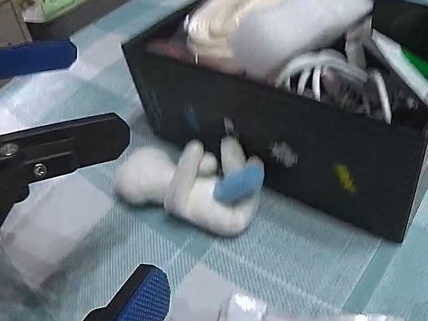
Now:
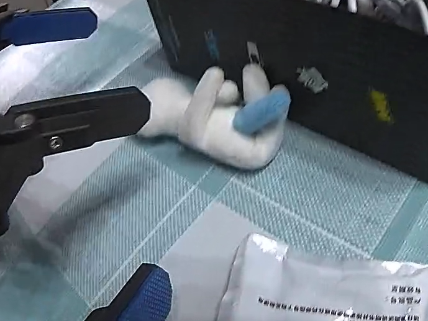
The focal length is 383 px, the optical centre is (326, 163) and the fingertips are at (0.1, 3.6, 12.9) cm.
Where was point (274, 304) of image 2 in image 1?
out of view
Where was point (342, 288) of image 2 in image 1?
out of view
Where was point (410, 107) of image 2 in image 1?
[371, 177]
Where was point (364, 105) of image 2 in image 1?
[331, 176]
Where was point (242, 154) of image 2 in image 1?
[222, 222]
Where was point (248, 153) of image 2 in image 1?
[228, 221]
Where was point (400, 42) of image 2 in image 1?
[358, 124]
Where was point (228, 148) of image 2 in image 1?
[209, 216]
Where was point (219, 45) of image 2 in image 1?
[198, 118]
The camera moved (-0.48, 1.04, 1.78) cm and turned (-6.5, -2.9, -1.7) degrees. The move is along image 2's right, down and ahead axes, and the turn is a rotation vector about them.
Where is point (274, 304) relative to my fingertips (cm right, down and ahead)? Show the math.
Match in image 1: out of view, so can't triangulate
Depth ≈ 13.1 cm
Right of the camera ≈ -1.9 cm
Down from the camera ≈ 5.1 cm
From the fingertips = (right, down, depth) - fingertips = (-1.9, 5.1, 13.1) - (0.1, 3.6, 12.9) = (-2.0, 1.5, 0.2) cm
Between the fingers? maybe
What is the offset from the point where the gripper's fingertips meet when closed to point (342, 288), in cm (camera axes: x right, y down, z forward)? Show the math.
Match in image 1: out of view, so can't triangulate
Depth ≈ 13.4 cm
Right of the camera ≈ 0.6 cm
Down from the camera ≈ 4.6 cm
From the fingertips = (right, down, depth) - fingertips = (0.6, 4.6, 13.4) - (0.1, 3.6, 12.9) = (0.5, 1.0, 0.5) cm
Between the fingers? yes
